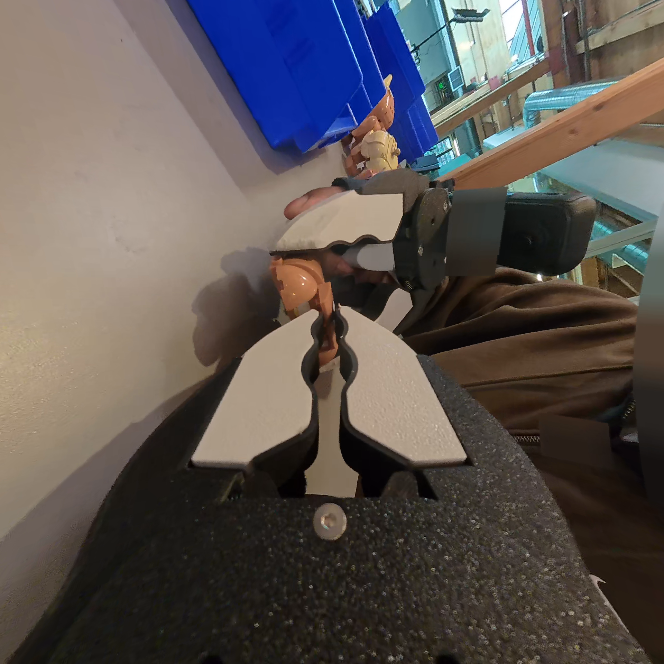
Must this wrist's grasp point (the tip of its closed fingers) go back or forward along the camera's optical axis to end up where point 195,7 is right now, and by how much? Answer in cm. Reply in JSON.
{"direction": "forward", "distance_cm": 7.9}

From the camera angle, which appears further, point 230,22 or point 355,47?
point 355,47

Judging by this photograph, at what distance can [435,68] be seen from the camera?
4921 mm

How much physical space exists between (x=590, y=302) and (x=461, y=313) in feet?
0.465

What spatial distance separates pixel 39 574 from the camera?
0.082 m

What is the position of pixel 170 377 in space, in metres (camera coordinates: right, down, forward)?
(-0.076, 0.021, 0.130)

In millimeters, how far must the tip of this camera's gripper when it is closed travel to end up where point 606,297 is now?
399

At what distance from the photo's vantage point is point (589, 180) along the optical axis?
3435 millimetres

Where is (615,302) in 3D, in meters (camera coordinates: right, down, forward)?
(0.330, -0.035, 0.324)

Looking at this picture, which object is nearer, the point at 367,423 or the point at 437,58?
the point at 367,423

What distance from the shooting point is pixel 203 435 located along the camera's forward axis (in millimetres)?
69

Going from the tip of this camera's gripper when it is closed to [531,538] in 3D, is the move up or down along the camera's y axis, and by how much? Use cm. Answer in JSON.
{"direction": "down", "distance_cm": 4.7}

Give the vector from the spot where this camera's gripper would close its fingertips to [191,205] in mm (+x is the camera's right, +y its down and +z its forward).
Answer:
(-85, -67, 26)

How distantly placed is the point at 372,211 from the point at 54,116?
0.149 meters

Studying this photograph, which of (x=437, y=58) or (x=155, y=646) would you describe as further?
(x=437, y=58)

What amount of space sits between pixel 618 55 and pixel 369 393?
238.43 inches

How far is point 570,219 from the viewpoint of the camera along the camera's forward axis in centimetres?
14.5

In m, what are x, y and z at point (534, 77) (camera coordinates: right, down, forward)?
(3.086, -3.865, 4.239)

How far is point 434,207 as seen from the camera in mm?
191

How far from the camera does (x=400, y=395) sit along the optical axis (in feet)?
0.263

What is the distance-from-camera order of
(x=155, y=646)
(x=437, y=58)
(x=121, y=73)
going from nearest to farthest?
1. (x=155, y=646)
2. (x=121, y=73)
3. (x=437, y=58)

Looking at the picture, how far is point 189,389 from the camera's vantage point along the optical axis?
13.7cm

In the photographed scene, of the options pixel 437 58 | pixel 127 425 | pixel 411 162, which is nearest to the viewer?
pixel 127 425

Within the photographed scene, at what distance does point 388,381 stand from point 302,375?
2.7 centimetres

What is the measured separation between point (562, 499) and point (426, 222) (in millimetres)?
247

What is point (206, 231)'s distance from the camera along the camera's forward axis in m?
0.174

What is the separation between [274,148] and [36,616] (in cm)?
32.8
